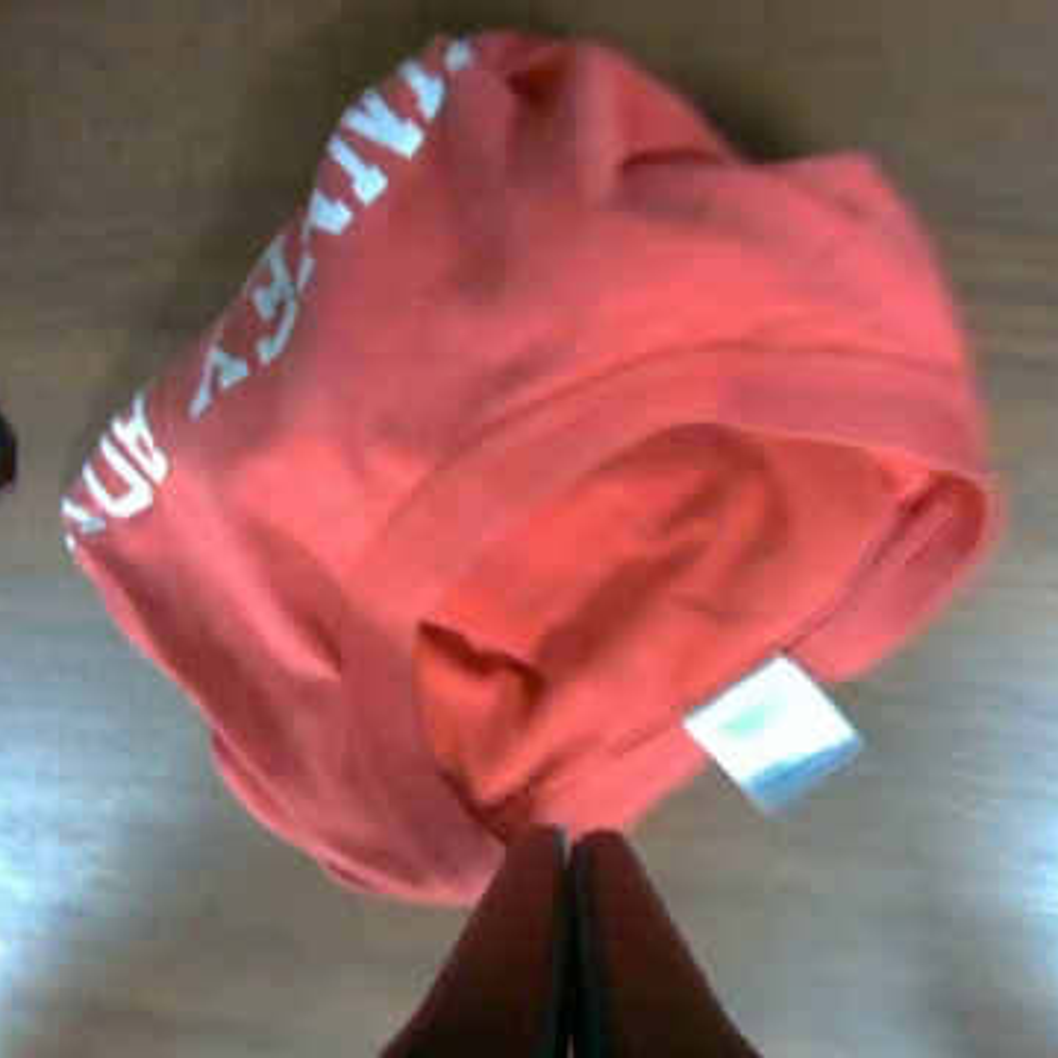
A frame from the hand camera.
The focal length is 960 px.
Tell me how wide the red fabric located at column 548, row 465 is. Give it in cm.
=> approx. 24.2 centimeters
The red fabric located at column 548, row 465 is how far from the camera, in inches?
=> approx. 9.5 inches
